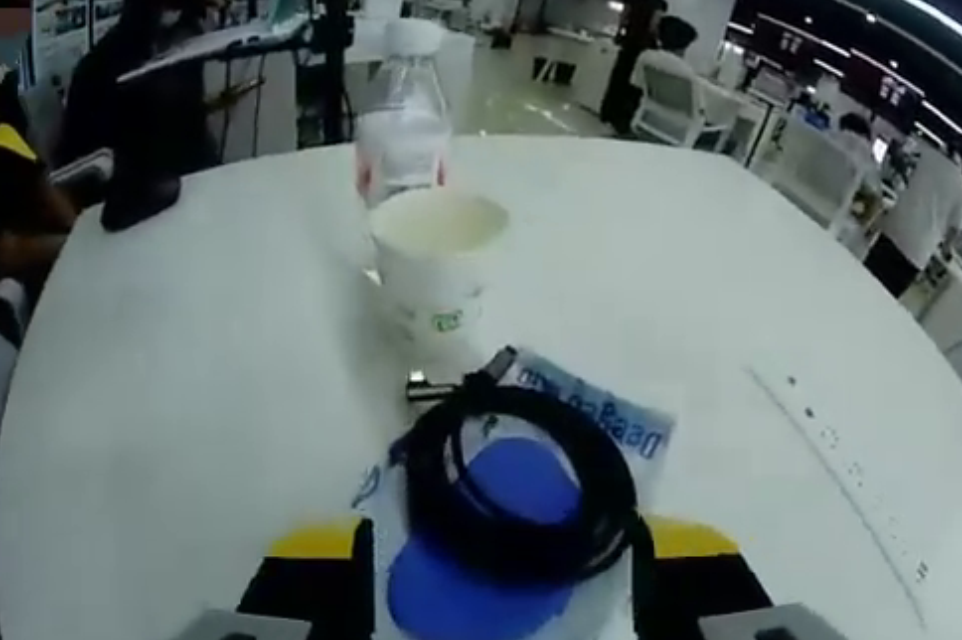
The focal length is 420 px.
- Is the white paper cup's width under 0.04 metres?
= no
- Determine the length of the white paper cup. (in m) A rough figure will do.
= 0.09
